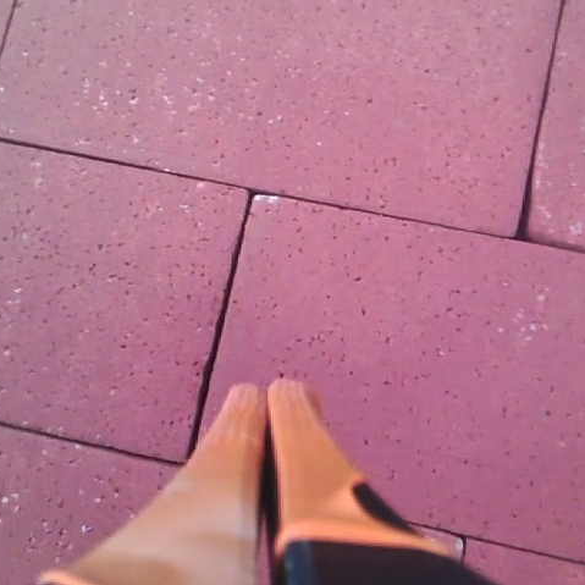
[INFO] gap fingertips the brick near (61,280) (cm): 17
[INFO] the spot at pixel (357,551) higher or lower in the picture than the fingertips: lower
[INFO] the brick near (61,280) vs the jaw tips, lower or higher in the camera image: higher
